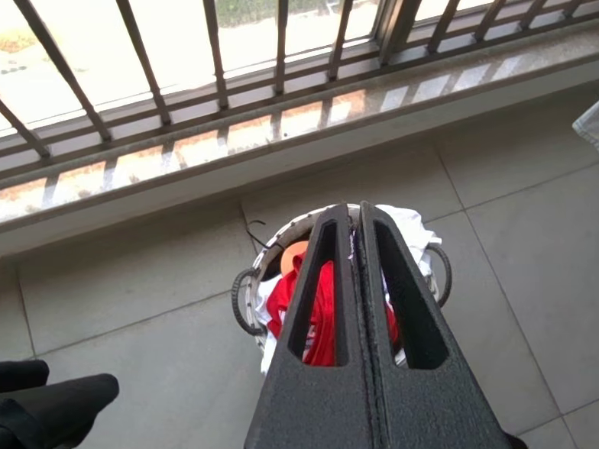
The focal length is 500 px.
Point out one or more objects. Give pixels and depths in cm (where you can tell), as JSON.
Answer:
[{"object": "small round laundry basket", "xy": [270, 253]}, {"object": "grey tiled floor", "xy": [584, 302], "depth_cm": 139.2}, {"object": "red short-sleeved T-shirt", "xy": [318, 318]}]

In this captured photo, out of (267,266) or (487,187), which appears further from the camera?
(487,187)

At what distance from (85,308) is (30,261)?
203 mm

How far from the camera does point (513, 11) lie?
49.33 inches

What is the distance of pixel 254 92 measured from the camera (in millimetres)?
1167

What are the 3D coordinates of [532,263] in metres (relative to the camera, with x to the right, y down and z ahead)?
(0.674, 0.114, 1.420)

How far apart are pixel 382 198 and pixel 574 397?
752 mm

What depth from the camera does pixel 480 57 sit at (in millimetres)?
1305

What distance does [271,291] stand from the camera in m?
0.998

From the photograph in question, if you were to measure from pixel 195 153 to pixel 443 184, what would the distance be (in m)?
0.744

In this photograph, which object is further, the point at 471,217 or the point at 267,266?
the point at 471,217

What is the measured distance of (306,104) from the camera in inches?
48.44

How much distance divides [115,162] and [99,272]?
0.358m

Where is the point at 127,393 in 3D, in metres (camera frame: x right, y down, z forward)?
(-0.434, 0.428, 1.244)

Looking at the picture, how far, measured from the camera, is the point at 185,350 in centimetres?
129.4

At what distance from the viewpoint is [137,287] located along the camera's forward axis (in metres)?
1.337

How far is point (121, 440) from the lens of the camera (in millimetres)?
1212
